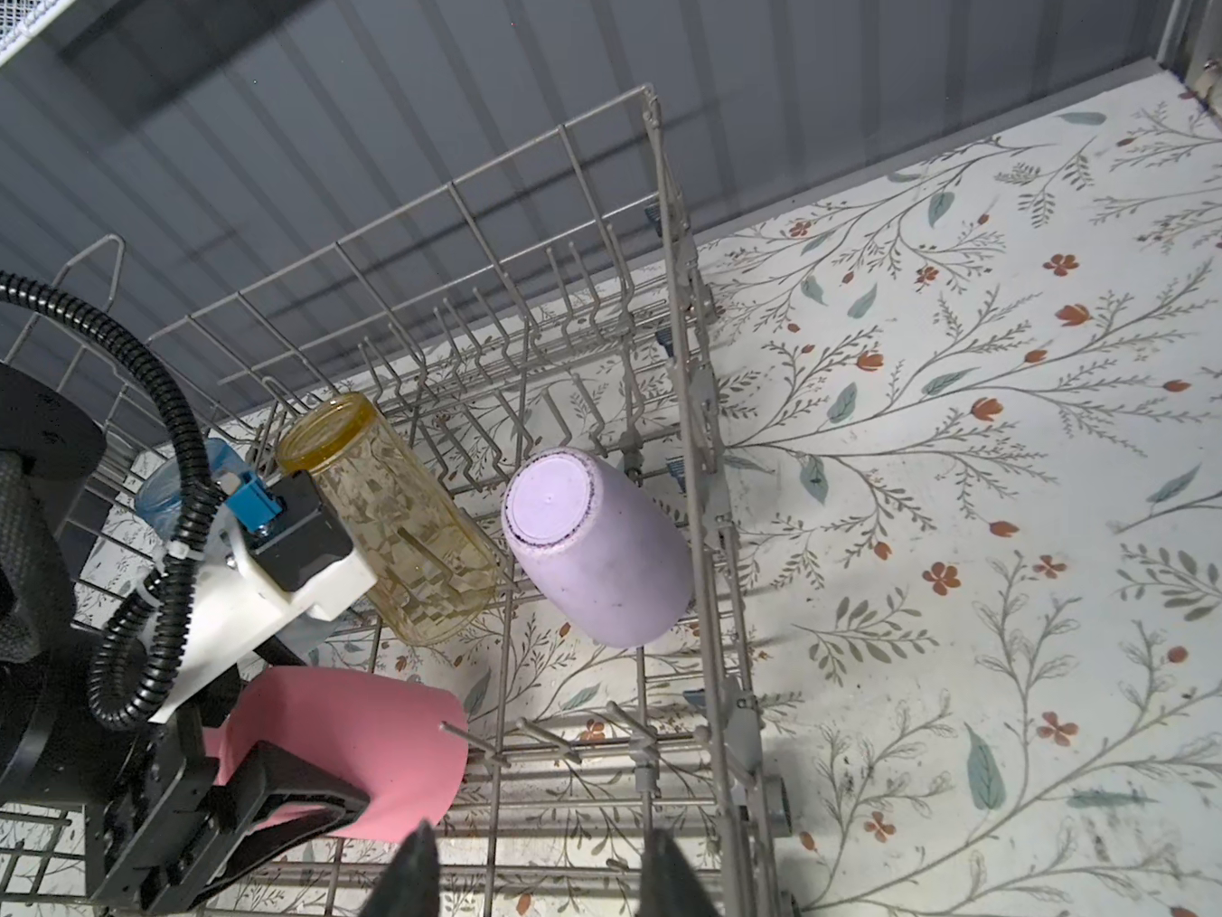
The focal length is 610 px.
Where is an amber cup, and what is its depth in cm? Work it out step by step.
Pixel: (396, 522)
Opposite edges: (318, 406), (468, 628)
Size in the image = sqrt((468 - 318)^2 + (628 - 406)^2) = 268 px
Real size: about 15.3 cm
Depth = focal length * real size / size in the image = 610 * 15.3 / 268 = 34.8 cm
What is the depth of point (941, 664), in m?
0.31
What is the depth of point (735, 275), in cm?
49.9
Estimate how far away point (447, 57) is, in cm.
46.9
